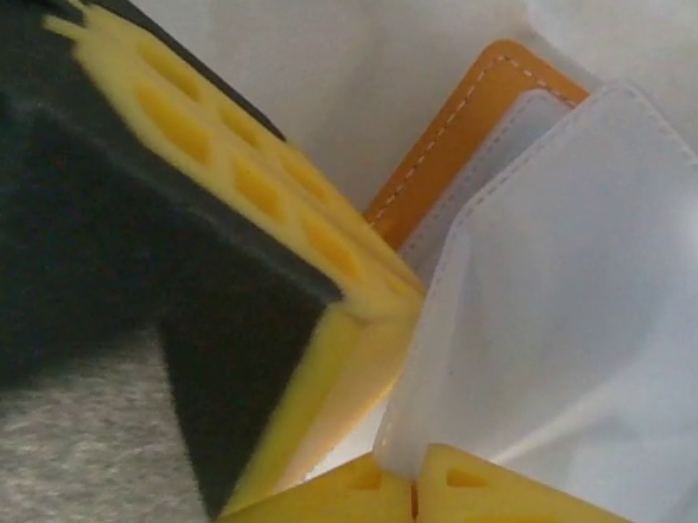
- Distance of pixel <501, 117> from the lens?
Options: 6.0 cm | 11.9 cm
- 11.9 cm
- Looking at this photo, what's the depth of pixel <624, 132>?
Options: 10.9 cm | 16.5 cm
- 10.9 cm
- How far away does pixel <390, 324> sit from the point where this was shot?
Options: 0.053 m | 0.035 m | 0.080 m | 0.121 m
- 0.080 m
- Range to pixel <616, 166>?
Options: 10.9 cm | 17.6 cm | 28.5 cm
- 10.9 cm
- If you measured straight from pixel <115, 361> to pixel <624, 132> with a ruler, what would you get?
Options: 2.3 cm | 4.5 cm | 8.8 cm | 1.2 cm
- 8.8 cm
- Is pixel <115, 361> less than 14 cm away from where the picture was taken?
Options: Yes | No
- Yes
